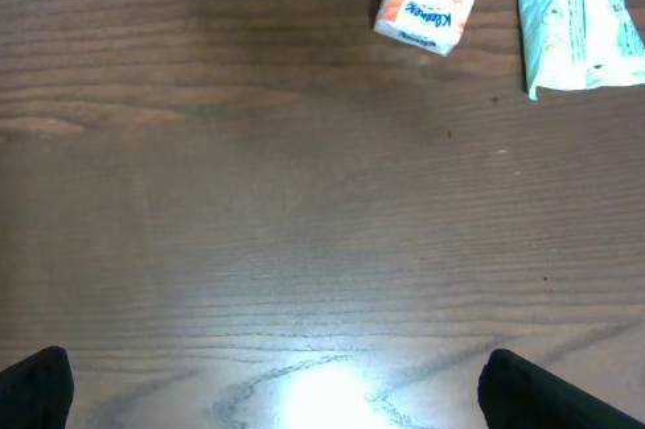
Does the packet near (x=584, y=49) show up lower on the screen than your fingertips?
No.

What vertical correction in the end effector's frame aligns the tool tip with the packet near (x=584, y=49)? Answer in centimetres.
Up: 5.2 centimetres.

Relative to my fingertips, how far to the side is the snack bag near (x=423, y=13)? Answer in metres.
Right: 0.094 metres.

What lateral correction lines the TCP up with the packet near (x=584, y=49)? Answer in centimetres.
Right: 19.8 centimetres.

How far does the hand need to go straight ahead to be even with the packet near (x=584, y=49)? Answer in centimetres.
22.0 centimetres.

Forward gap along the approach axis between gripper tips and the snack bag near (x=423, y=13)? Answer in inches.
8.9 inches.

